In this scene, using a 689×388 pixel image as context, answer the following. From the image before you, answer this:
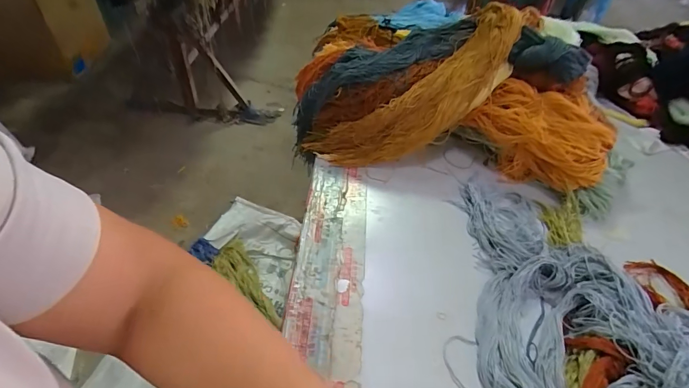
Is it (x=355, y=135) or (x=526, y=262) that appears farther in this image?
(x=355, y=135)

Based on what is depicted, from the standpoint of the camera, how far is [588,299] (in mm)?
391

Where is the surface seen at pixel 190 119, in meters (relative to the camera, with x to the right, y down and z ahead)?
(-0.684, -0.330, 1.668)

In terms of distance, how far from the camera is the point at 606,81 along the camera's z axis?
0.735 m

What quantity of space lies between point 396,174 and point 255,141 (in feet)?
3.528

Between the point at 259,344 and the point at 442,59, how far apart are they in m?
0.482

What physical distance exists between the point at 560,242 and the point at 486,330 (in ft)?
0.563

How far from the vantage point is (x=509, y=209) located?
1.716ft

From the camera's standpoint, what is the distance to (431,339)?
0.391 meters

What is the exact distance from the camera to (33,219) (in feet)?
0.695

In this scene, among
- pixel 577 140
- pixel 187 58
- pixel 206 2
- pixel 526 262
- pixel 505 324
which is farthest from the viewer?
pixel 187 58

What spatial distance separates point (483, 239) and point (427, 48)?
303 millimetres

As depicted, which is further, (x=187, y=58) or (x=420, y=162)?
(x=187, y=58)

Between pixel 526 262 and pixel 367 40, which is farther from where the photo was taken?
pixel 367 40

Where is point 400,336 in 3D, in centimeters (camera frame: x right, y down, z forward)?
(5.9, 14.9, 39.2)

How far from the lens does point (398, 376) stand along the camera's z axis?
362 millimetres

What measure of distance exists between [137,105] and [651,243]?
1.924 meters

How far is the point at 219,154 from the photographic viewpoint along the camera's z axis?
1516mm

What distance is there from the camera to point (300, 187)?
1304 millimetres

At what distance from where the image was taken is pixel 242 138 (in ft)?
5.217

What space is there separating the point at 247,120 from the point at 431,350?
4.753 feet

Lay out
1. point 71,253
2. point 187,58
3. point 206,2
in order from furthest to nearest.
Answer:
point 187,58
point 206,2
point 71,253

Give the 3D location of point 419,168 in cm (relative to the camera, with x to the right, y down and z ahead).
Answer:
(11.5, -3.9, 57.7)
